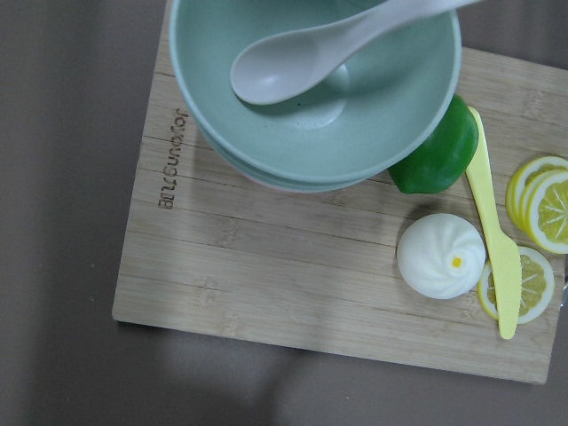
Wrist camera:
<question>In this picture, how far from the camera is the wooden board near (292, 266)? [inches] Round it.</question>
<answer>12 in</answer>
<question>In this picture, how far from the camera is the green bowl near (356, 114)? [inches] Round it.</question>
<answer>9 in</answer>
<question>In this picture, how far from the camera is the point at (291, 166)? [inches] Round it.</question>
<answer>8 in</answer>
